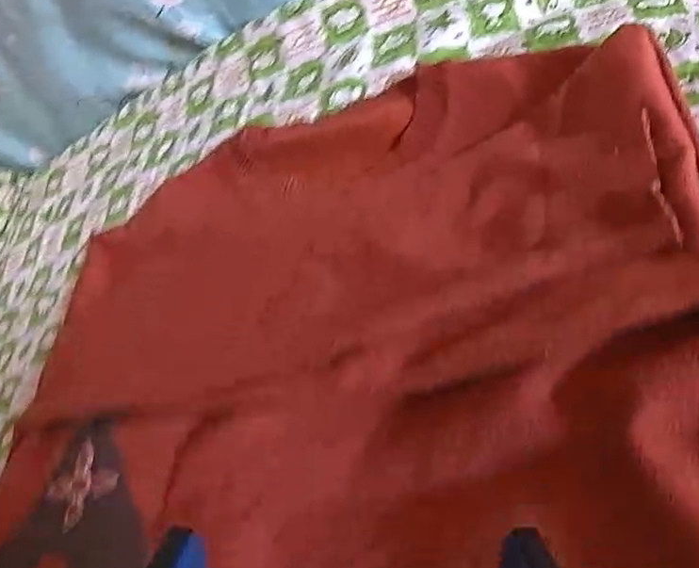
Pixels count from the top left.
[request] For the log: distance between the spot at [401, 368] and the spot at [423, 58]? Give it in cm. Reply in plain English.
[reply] About 27.5 centimetres.
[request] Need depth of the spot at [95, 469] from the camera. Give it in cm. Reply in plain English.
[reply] Estimated at 33.4 centimetres.
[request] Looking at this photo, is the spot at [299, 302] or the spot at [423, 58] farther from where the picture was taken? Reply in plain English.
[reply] It would be the spot at [423, 58].
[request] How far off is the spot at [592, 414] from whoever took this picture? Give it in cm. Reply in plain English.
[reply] The spot at [592, 414] sits about 19.7 centimetres away.
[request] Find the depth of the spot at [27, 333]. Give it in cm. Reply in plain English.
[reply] 52.5 centimetres, roughly.
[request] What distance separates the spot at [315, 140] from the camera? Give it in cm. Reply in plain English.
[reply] The spot at [315, 140] sits about 43.1 centimetres away.
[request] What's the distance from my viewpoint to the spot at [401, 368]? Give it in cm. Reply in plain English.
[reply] Roughly 26.3 centimetres from the viewpoint.
